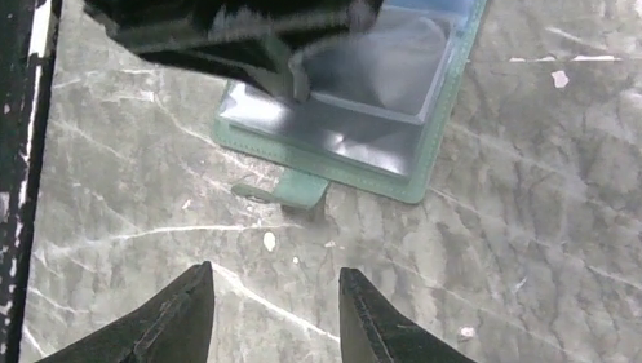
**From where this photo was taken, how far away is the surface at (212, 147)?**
Approximately 27.3 cm

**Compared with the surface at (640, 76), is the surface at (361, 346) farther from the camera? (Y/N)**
N

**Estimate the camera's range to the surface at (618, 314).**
Approximately 22.0 cm

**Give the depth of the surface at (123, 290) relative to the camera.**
Approximately 27.3 cm

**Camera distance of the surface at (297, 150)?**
Approximately 25.9 cm

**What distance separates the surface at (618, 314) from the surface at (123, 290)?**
Approximately 22.1 cm

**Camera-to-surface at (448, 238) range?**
Approximately 23.9 cm

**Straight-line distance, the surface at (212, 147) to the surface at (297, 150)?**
Approximately 4.4 cm

